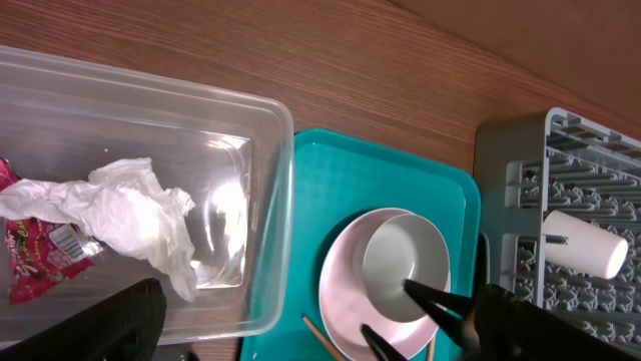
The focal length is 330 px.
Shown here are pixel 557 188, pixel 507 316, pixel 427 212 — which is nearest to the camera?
pixel 507 316

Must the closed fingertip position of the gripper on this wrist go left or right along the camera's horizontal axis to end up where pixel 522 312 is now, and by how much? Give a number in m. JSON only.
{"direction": "right", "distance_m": 0.047}

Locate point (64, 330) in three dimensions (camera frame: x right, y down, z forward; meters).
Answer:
(-0.050, 0.029, 0.062)

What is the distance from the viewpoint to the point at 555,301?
510mm

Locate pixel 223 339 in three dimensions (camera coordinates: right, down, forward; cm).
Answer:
(-10.1, 16.3, 33.4)

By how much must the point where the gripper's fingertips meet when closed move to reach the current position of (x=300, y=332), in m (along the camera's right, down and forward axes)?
(-0.022, 0.136, 0.270)

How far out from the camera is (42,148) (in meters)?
0.285

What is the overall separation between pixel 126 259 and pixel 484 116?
515mm

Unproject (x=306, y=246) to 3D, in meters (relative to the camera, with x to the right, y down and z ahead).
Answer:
(-0.017, 0.074, 0.376)

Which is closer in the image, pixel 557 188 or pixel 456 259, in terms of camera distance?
pixel 456 259

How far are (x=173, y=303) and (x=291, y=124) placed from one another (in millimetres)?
209

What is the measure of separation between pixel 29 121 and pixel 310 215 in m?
0.279

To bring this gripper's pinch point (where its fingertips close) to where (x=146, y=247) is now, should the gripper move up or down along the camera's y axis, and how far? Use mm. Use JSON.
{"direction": "down", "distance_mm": 22}

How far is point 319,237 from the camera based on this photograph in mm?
383

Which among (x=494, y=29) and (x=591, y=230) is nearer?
(x=591, y=230)

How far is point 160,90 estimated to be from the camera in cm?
23.7

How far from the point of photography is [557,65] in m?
0.520

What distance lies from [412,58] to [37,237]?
466 millimetres

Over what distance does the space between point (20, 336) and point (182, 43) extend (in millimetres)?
303

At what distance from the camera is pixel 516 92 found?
54.3cm

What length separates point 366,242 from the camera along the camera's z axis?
1.208ft

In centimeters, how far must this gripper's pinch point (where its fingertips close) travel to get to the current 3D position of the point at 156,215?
23.1

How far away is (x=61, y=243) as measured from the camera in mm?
275

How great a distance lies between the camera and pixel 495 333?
0.277 feet

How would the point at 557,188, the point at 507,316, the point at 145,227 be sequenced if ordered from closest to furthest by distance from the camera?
the point at 507,316 → the point at 145,227 → the point at 557,188

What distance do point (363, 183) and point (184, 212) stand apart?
0.210 metres

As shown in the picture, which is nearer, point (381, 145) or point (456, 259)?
point (381, 145)
